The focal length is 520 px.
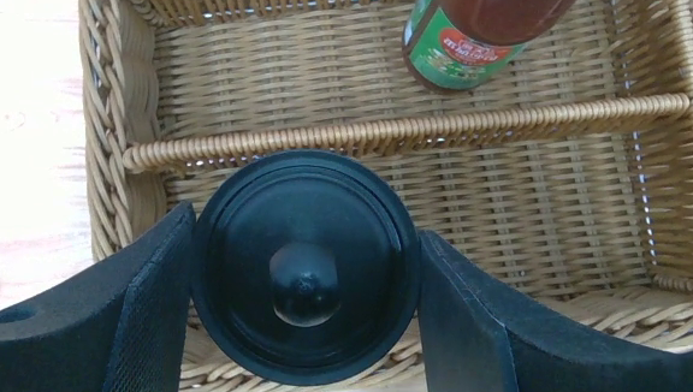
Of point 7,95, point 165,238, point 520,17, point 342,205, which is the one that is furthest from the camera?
point 7,95

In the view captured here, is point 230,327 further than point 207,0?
No

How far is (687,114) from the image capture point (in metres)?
0.24

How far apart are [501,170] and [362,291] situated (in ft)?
0.58

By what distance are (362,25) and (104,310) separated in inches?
9.58

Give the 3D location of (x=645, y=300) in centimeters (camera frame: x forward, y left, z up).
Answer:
(24.9, -13.9, -4.8)

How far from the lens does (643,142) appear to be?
27.6 centimetres

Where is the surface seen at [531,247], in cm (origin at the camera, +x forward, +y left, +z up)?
(28.1, -9.7, -2.7)

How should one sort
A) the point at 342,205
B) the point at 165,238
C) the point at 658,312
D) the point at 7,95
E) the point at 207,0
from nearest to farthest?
the point at 165,238
the point at 342,205
the point at 658,312
the point at 207,0
the point at 7,95

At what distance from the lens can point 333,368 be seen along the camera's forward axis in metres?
0.13

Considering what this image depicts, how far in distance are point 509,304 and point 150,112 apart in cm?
22.2

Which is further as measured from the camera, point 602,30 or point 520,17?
point 602,30

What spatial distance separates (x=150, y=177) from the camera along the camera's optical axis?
25.0cm

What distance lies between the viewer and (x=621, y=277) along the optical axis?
0.926 ft

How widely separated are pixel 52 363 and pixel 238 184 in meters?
0.10

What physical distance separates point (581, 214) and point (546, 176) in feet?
0.09

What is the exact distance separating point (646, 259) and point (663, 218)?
0.086ft

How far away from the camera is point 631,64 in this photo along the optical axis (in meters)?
0.28

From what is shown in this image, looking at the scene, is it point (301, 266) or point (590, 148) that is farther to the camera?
point (590, 148)

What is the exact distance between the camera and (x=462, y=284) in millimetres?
96

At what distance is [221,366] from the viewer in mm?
64

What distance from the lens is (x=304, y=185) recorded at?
132 millimetres

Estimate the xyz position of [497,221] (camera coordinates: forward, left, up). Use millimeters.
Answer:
(281, -80, -13)
